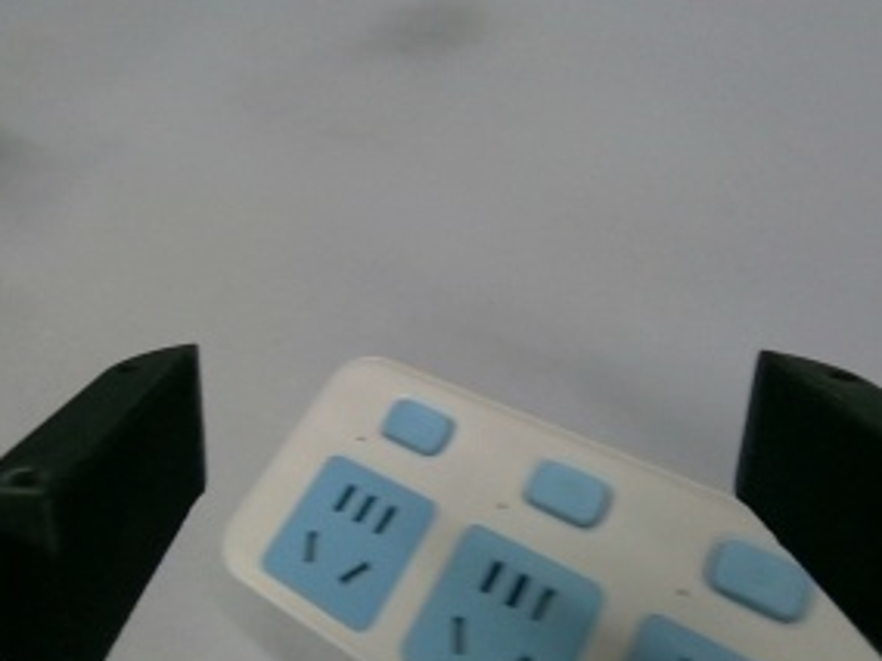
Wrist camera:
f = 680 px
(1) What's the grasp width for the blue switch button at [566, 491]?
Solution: roughly 1.2 cm
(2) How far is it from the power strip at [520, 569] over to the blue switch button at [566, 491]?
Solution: roughly 2.1 cm
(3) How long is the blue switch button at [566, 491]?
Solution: roughly 1.8 cm
